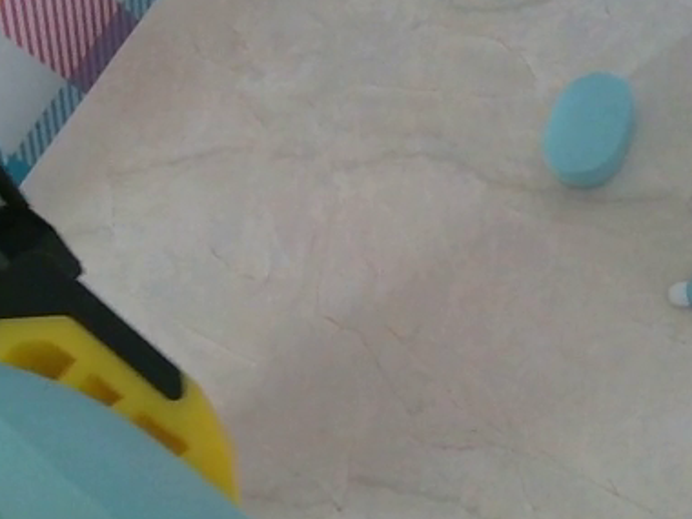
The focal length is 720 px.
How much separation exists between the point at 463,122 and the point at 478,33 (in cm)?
6.4

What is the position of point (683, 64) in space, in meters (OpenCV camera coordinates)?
(0.184, -0.105, 0.397)

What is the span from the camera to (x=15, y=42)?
2.066 feet

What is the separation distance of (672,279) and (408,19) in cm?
25.2

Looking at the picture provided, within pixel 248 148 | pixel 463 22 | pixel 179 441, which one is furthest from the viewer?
pixel 248 148

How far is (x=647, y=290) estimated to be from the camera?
36.2 centimetres

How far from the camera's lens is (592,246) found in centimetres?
38.3

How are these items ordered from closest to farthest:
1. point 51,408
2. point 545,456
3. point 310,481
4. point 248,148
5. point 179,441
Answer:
1. point 51,408
2. point 179,441
3. point 545,456
4. point 310,481
5. point 248,148

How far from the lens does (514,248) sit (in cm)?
40.2

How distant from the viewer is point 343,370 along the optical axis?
0.42 meters

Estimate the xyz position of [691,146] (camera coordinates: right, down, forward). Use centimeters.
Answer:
(18.0, -5.9, 37.9)

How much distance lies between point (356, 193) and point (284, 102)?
0.338 feet

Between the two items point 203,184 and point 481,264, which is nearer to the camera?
point 481,264

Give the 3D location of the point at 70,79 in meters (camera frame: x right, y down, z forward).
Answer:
(-0.259, -0.168, 0.680)

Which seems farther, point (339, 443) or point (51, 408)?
point (339, 443)

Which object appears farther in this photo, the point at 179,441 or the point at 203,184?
the point at 203,184

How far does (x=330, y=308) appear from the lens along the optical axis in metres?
0.44

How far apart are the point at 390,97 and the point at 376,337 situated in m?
0.16

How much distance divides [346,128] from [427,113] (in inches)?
2.25

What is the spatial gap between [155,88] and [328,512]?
1.232 feet

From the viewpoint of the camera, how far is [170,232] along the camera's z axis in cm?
52.9

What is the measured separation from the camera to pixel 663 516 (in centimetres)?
32.1

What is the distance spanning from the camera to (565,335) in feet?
1.22
